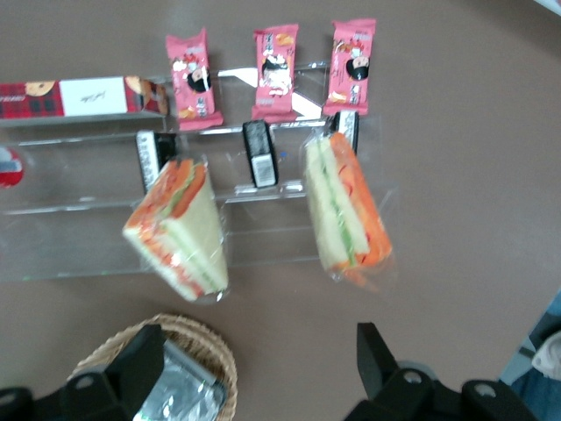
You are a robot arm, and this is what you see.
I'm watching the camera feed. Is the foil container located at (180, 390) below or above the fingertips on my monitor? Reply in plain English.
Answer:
The foil container located at (180, 390) appears below the fingertips in the photo.
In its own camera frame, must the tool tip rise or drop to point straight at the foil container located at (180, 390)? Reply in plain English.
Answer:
Looks like down.
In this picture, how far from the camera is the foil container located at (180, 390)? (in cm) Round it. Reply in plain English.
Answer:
It's about 47 centimetres away.
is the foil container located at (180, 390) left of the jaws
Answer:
Yep.
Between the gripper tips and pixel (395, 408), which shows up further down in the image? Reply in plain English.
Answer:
In the image, pixel (395, 408) appears further down.
